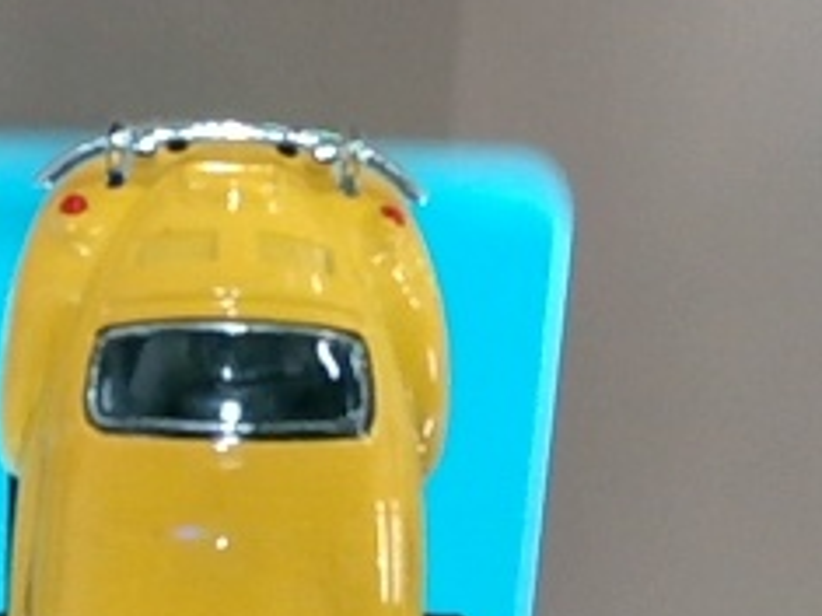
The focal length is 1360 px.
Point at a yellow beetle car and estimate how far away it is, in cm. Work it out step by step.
Location: (225, 337)
Edges: (13, 558), (422, 570)
Span in the image = sqrt((422 - 13)**2 + (570 - 558)**2) = 409 px
Physical span ~ 3.9 cm
Distance from the camera = focal length * physical span / span in the image = 1360 * 3.9 / 409 = 13.0 cm
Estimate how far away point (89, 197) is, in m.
0.140
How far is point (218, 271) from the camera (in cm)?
12.9
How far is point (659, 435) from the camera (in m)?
0.402
